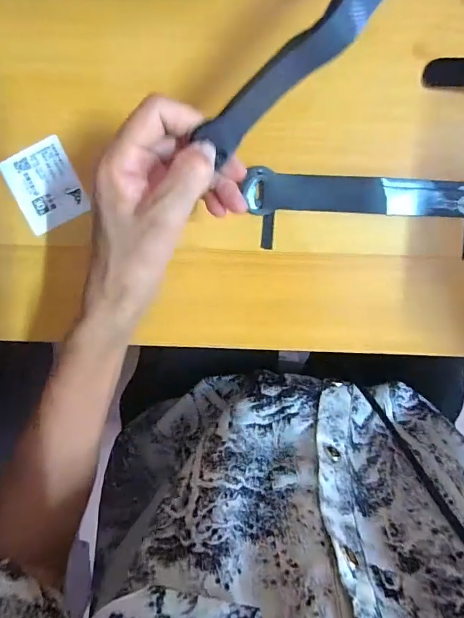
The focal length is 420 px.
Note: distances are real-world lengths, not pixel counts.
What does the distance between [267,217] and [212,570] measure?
0.21 metres

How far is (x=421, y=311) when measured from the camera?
0.31 metres

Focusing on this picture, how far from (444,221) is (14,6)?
0.34m

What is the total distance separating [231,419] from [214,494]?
2.91 inches

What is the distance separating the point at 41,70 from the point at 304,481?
1.098ft

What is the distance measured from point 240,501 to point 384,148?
0.26 metres

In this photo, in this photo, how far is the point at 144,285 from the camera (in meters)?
0.23

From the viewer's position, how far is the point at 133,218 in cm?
21.4

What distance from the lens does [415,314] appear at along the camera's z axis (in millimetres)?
308

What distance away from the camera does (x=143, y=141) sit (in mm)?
213

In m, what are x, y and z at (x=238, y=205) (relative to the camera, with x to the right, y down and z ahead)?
(0.004, -0.065, 0.252)

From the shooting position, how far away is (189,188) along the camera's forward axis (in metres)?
0.21

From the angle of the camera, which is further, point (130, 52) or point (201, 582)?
point (130, 52)

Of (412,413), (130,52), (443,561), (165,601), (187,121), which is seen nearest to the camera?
(165,601)

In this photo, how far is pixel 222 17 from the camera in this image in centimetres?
27.4

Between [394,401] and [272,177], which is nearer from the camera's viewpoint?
[272,177]

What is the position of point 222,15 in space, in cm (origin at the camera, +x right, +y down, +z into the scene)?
(-0.7, -20.8, 27.3)

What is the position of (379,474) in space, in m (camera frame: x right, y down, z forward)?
(0.101, 0.112, 0.302)

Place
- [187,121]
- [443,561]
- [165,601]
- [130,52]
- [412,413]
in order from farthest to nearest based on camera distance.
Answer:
[412,413] > [130,52] > [443,561] > [187,121] > [165,601]

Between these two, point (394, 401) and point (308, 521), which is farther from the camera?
point (394, 401)

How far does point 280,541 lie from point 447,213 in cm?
23.8

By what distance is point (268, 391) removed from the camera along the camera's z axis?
341 mm

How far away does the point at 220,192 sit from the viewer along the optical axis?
0.826 feet
